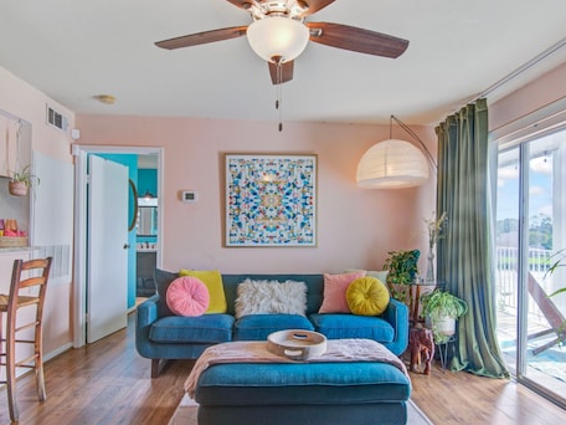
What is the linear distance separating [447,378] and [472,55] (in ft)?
8.16

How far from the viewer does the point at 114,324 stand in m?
4.51

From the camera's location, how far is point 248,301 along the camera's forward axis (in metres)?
3.55

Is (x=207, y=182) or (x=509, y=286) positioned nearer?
(x=509, y=286)

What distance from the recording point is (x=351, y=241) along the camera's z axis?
14.0 feet

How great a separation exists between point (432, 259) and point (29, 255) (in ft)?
11.8

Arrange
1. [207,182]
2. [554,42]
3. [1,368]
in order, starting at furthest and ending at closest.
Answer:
1. [207,182]
2. [1,368]
3. [554,42]

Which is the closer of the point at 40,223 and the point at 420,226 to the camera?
the point at 40,223

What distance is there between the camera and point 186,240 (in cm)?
417

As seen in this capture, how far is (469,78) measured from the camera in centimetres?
305

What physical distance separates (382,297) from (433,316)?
0.47m

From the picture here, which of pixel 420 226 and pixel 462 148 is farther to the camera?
pixel 420 226

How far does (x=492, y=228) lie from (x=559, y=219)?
0.47 m

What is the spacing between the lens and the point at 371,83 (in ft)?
10.5

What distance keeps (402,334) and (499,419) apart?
953 mm

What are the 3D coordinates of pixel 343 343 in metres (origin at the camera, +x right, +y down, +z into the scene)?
(0.38, 0.83, 2.41)

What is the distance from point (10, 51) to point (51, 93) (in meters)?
0.85

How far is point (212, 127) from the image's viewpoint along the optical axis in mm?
4237

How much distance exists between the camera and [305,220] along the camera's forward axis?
421cm

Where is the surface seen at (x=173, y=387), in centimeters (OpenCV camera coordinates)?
(-85, 135, 297)

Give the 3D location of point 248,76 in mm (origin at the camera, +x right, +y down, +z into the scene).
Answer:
(-265, -1059, 3081)

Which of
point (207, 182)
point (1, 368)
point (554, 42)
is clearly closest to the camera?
point (554, 42)

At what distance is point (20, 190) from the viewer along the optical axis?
313 cm
